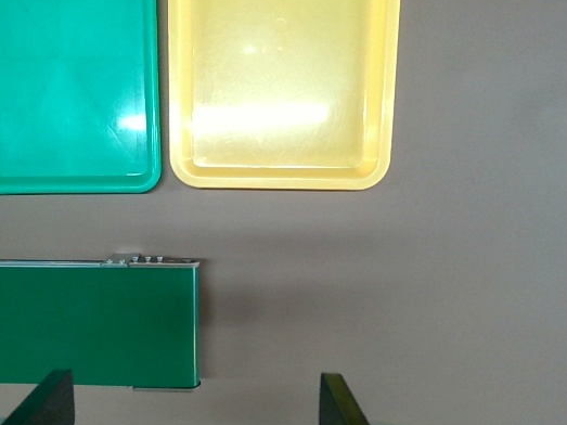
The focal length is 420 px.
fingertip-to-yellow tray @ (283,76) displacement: right by 0.082 metres, up by 0.207 metres, forward by 0.377 metres
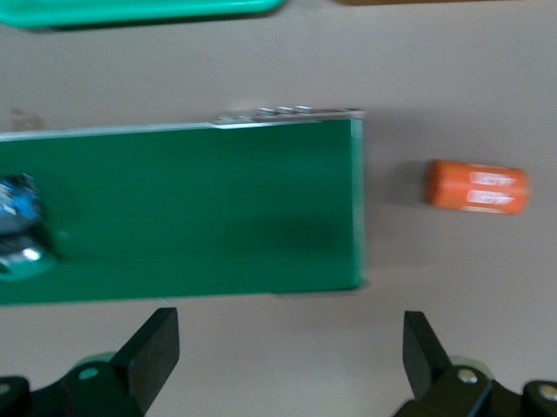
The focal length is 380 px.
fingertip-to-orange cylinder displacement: right by 0.155 metres, up by 0.034 metres, forward by 0.183 metres
